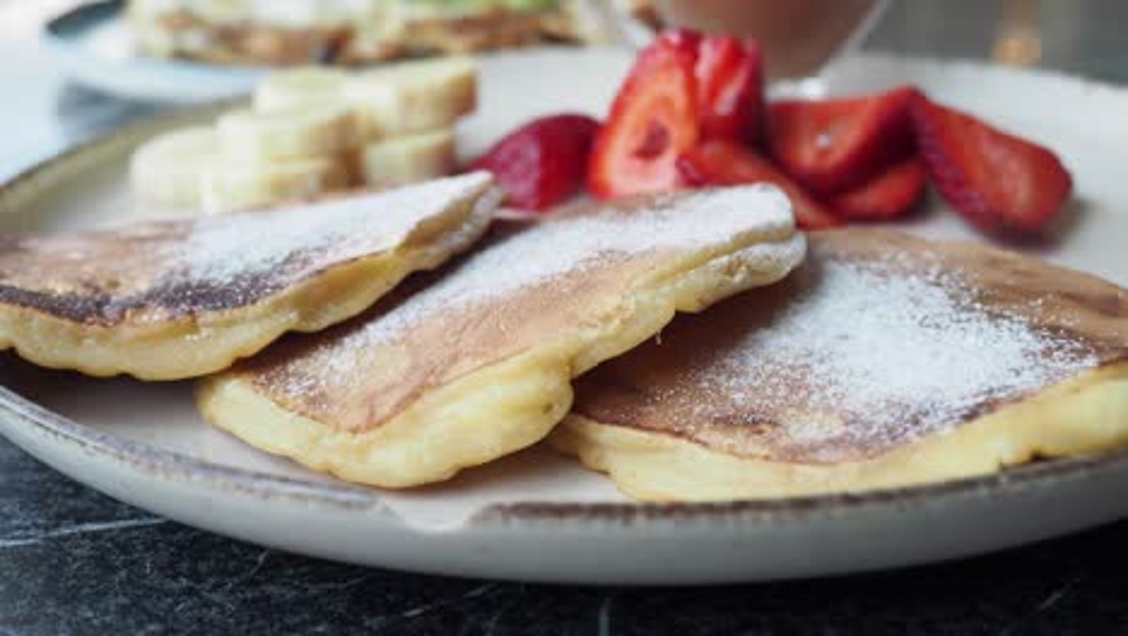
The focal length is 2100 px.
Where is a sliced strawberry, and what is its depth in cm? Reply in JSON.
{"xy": [750, 172], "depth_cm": 38.3}
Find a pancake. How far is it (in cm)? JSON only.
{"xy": [497, 336], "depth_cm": 29.2}
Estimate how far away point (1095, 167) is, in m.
0.397
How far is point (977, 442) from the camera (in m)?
0.272
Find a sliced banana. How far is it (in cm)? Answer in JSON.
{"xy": [271, 181], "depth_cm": 39.8}
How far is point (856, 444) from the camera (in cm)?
27.6
